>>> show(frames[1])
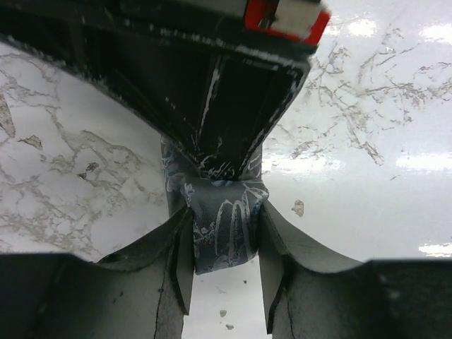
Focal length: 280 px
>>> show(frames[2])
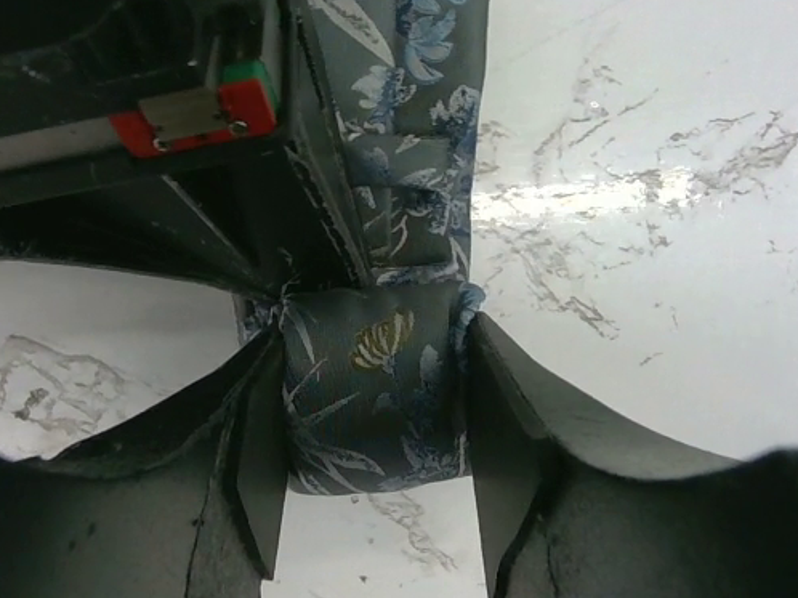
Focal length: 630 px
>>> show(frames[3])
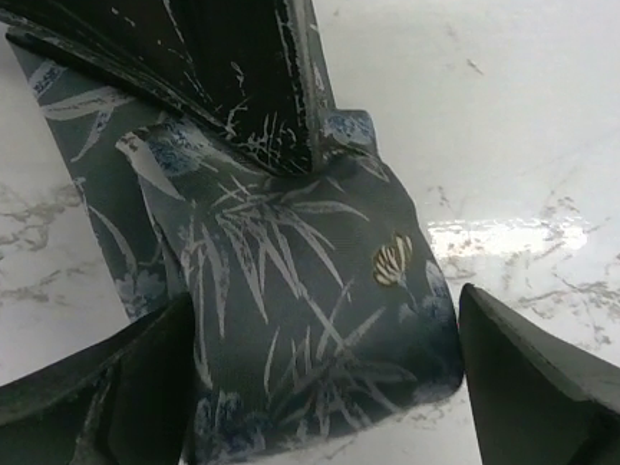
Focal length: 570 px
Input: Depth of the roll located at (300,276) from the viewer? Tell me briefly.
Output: The depth is 125 mm.
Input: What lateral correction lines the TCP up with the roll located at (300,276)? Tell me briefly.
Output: 6 mm to the left.
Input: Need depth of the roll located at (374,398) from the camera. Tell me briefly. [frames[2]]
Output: The camera is 130 mm from the roll located at (374,398).
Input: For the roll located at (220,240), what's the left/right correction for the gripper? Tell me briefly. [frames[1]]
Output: That's 3 mm to the left.
